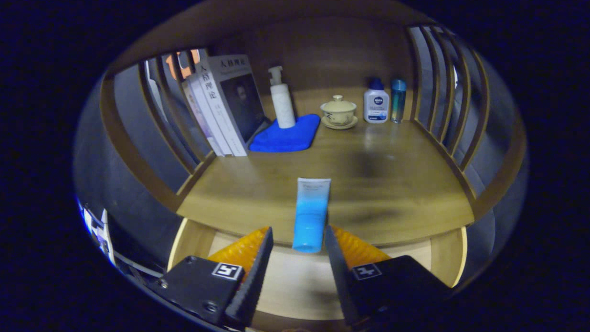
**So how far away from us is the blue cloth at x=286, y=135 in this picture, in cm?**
Roughly 32.5 cm.

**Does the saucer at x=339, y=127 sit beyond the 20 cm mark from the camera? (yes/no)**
Yes.

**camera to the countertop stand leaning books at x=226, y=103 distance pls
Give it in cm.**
Roughly 25.1 cm.

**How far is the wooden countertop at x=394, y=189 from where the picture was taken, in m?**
Roughly 0.182 m.

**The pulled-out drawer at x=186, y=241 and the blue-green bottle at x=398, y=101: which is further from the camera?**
The blue-green bottle.

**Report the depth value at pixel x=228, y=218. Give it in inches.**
Roughly 7.9 in.

